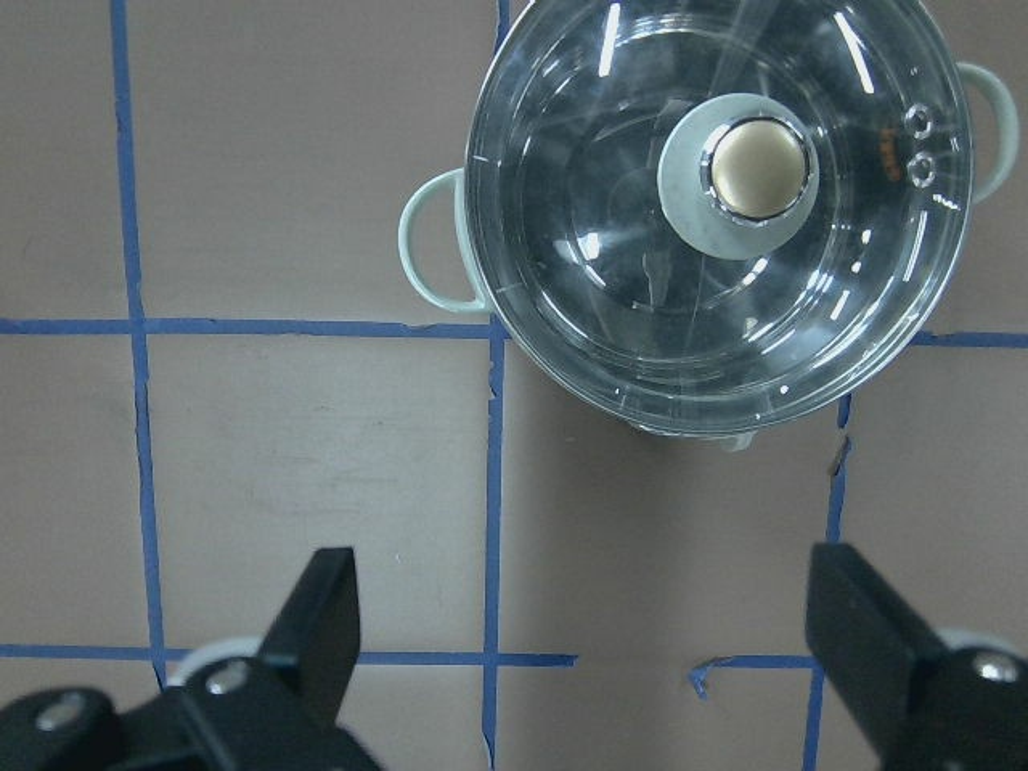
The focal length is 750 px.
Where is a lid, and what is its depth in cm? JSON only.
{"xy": [718, 199], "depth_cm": 30.2}
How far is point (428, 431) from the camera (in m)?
0.511
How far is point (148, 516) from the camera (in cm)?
51.8
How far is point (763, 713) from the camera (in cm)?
54.9
